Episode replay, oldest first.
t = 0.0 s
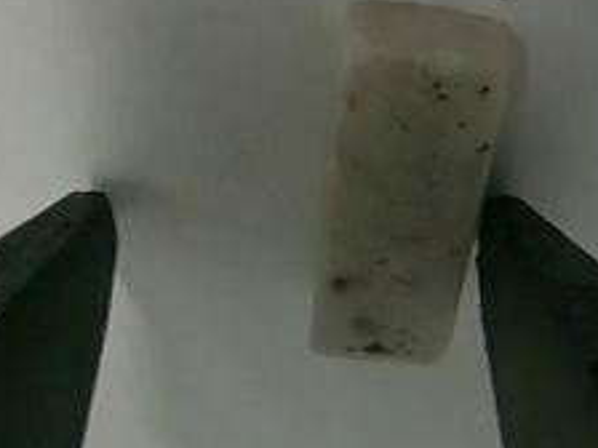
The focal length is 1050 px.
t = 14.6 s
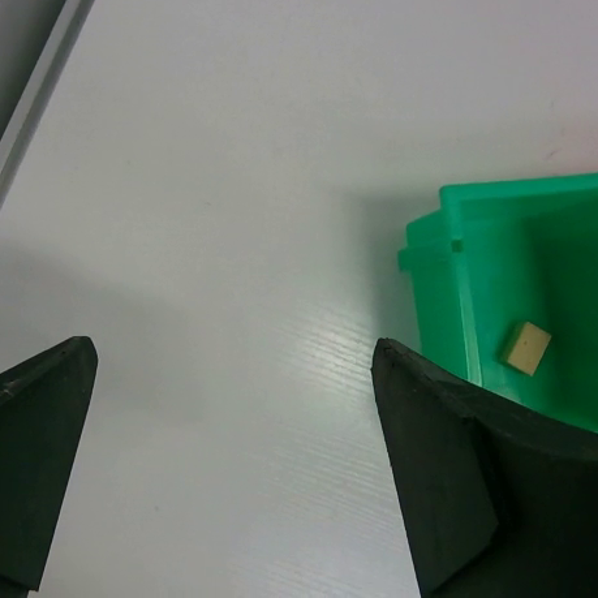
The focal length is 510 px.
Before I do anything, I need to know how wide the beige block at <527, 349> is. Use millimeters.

approximately 25mm

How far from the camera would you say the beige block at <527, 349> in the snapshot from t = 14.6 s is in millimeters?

approximately 337mm

